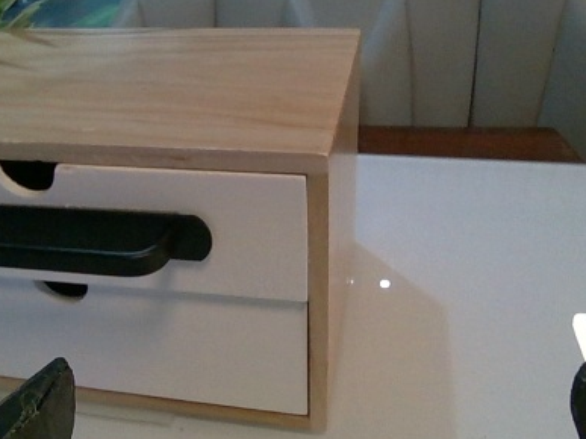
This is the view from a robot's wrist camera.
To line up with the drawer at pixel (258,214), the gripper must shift left.
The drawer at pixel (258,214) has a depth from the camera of 32.2 centimeters.
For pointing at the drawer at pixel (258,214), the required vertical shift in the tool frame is down.
